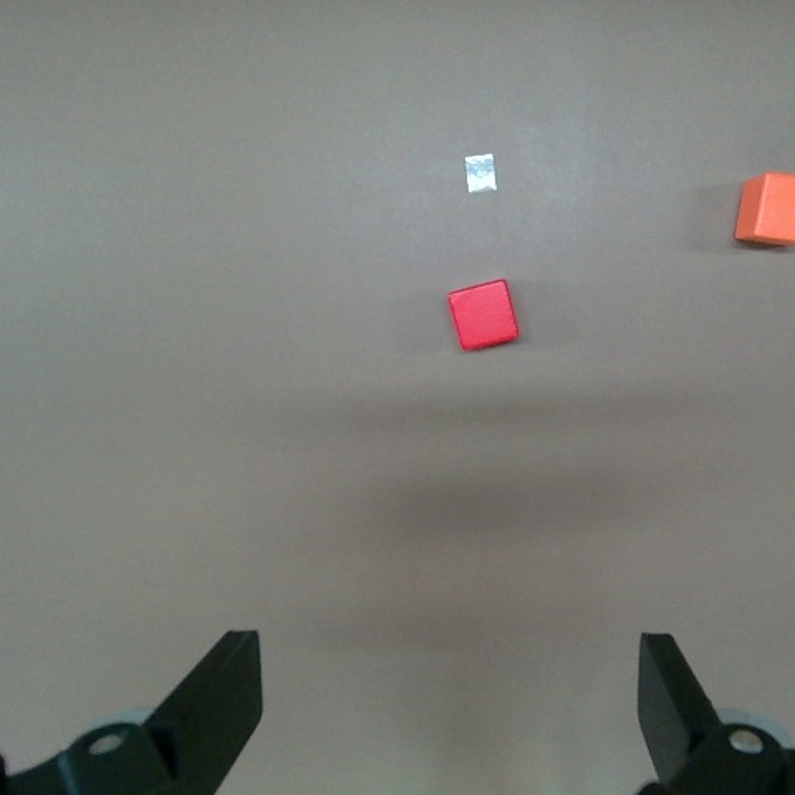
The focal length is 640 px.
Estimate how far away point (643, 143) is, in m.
0.53
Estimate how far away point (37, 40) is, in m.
0.52
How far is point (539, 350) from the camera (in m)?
0.57
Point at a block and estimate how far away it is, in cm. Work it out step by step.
Position in the image: (779, 214)
Endpoints: (776, 244), (785, 174)
Apparent size = √((785 - 776)² + (244 - 174)²) = 71 px
Actual size ≈ 5.3 cm
Distance from the camera = focal length · actual size / apparent size = 640 · 5.3 / 71 = 47.8 cm
